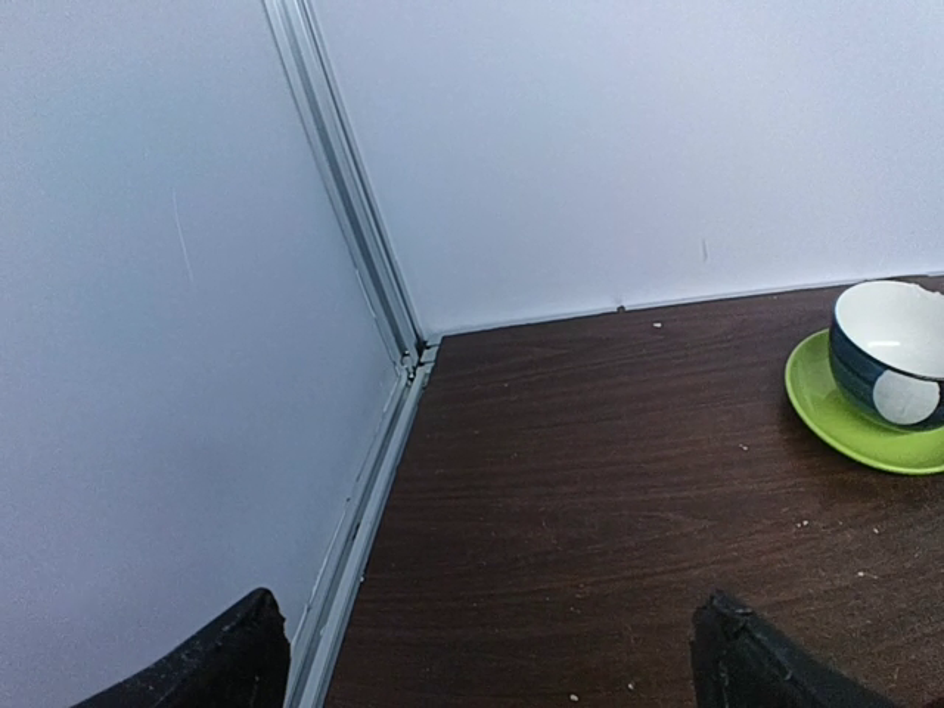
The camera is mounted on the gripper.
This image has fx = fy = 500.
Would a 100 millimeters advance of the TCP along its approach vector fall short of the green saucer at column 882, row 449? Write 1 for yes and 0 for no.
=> 1
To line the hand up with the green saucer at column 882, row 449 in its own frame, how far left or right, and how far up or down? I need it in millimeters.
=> Right 237 millimeters / down 52 millimeters
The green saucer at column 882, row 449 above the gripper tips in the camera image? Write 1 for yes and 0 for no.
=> 1
